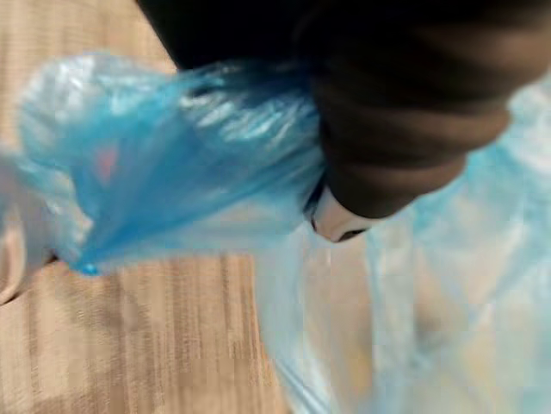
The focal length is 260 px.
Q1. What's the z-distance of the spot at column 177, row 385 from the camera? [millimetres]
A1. roughly 541 mm

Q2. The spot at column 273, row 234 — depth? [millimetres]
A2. roughly 109 mm

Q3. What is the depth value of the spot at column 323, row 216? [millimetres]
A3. roughly 85 mm

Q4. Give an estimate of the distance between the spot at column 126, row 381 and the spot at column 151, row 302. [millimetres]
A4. roughly 146 mm

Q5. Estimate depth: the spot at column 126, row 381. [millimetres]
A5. roughly 491 mm

